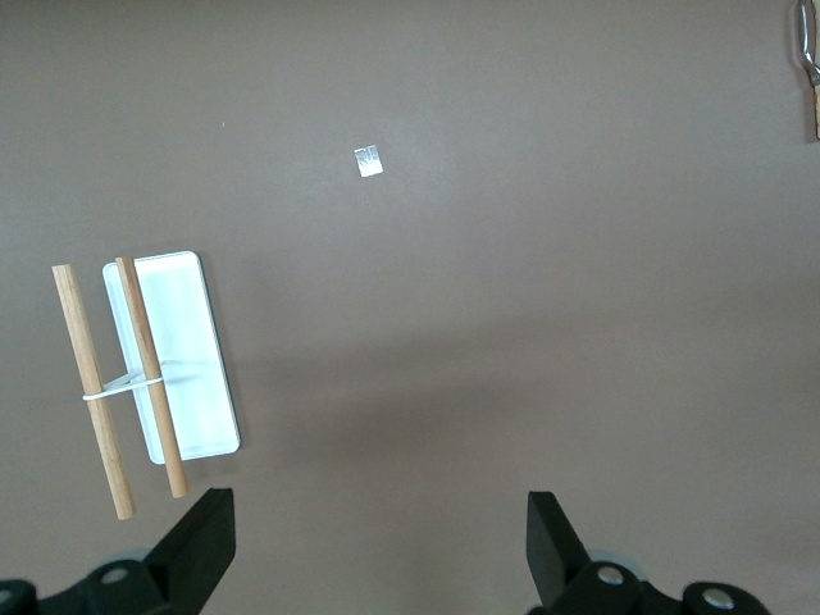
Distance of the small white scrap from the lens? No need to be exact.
55 centimeters

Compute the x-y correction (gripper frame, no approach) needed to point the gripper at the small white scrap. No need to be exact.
4 centimeters left, 20 centimeters up

